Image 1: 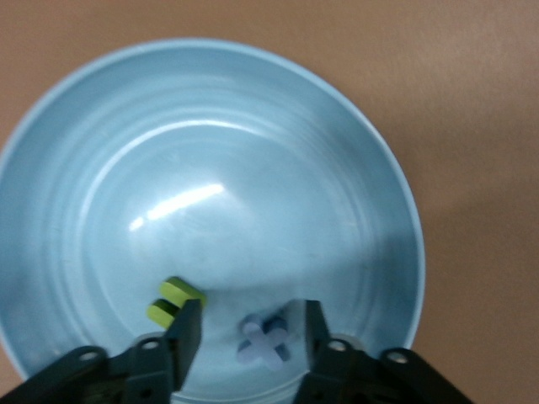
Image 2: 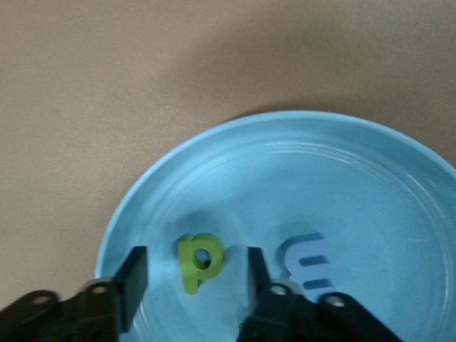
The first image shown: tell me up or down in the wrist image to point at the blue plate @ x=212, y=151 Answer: Up
